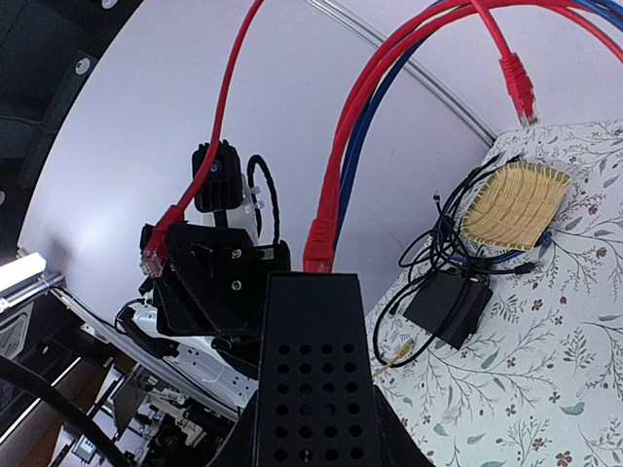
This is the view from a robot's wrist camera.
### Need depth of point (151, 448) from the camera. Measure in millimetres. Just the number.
2980

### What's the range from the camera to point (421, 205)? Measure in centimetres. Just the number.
78.1

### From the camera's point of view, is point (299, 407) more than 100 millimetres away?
No

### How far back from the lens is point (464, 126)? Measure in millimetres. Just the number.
747

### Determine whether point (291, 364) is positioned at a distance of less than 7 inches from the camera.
Yes

